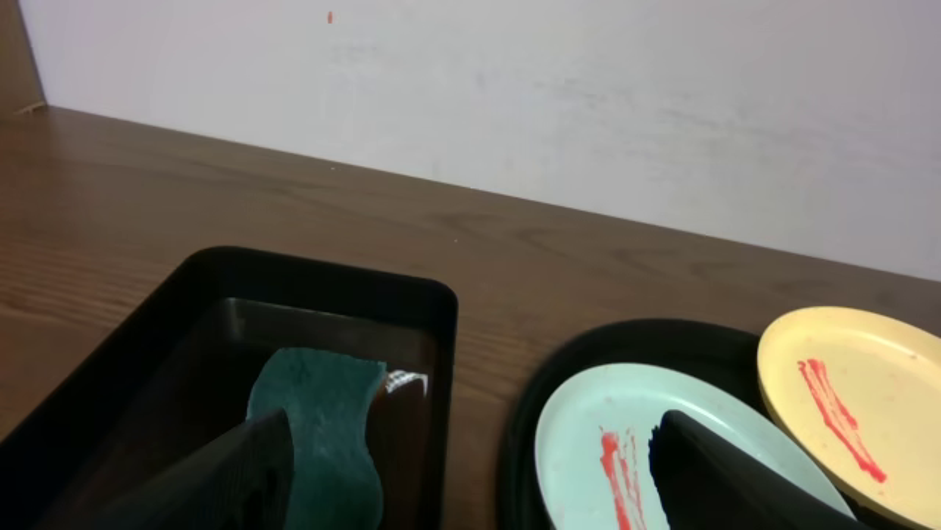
Measured along the approach axis, the fingertips are short of the small rectangular black tray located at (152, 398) by 14 cm.
The photo places the green sponge at a depth of 26 cm.
To bring the tool in line with the plate located at (847, 361), nudge it right.
The side of the gripper that the green sponge is on is the left.
